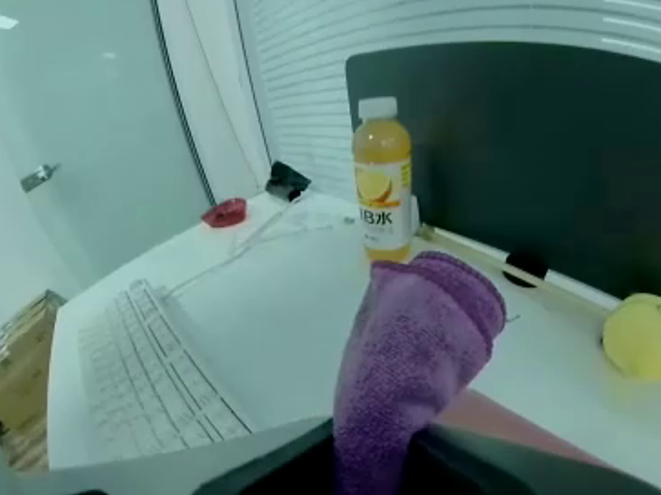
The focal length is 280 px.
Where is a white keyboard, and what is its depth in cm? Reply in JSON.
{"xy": [153, 395], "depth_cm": 20.0}
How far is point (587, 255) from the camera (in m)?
0.258
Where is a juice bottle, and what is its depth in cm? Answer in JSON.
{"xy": [379, 139], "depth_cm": 26.5}
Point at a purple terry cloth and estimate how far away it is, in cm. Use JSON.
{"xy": [428, 323], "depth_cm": 9.4}
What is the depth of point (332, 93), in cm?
41.7
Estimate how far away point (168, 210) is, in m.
1.280
